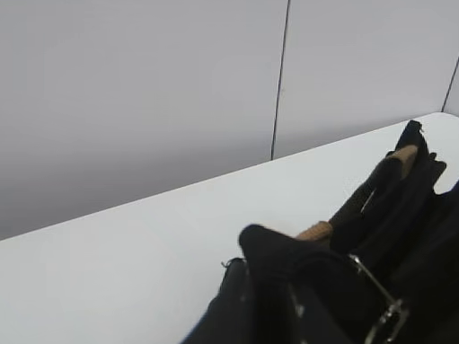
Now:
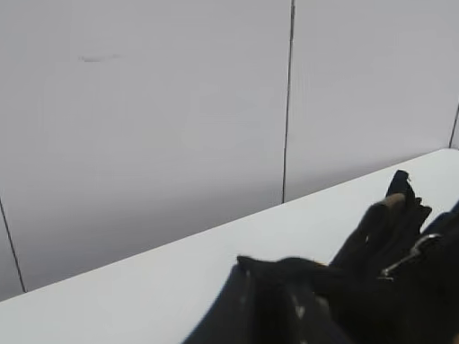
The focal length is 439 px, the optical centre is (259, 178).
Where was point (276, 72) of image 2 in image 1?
[273, 17]
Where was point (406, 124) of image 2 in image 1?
[401, 84]
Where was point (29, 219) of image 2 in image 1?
[1, 162]
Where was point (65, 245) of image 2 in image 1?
[41, 193]
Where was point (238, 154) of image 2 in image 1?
[228, 106]
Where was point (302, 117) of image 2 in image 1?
[297, 69]
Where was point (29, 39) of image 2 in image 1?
out of view
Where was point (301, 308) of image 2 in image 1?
on the gripper
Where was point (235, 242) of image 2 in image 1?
[223, 196]
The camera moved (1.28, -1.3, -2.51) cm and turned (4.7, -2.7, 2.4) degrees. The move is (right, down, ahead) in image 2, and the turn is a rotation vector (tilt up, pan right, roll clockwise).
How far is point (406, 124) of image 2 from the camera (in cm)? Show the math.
Match in image 1: (401, 84)
Lens distortion: small
Corrected for the turn = (401, 84) rotated by (-4.7, 2.7, -2.4) degrees = (419, 114)
Disparity in x = 419 − 406 = 13 px
Pixels from centre = 419 − 259 = 160 px
Depth = (focal length × move right − pixels from centre × move ahead) / disparity = (439 × 1.28 − 160 × (-2.51)) / 13 = (561.92 − (-401.6)) / 13 = 963.52 / 13 = 74.1 cm
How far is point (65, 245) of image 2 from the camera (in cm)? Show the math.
Match in image 1: (41, 193)
Lens distortion: small
Corrected for the turn = (41, 193) rotated by (-4.7, 2.7, -2.4) degrees = (66, 237)
Disparity in y = 237 − 245 = -8 px, too small to triangulate
Estimated depth ≈ 52.4 cm
